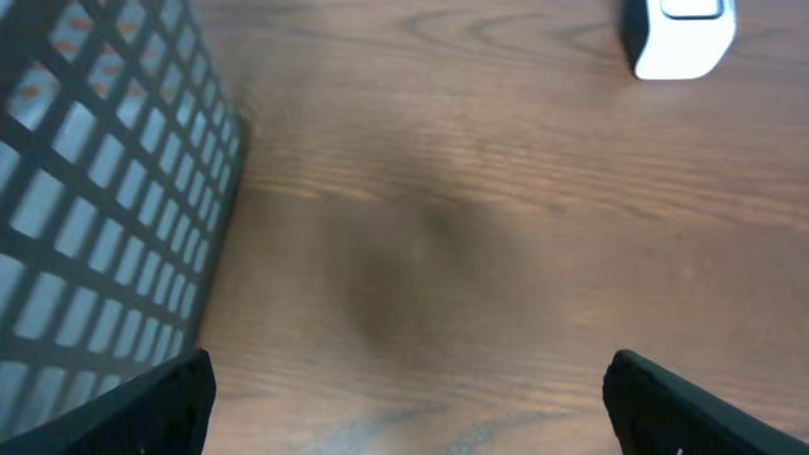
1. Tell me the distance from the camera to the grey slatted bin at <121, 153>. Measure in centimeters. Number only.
21.3
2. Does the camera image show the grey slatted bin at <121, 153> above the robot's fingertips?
yes
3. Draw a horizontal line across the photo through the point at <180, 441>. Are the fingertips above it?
yes
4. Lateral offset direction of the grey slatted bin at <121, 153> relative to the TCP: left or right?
left
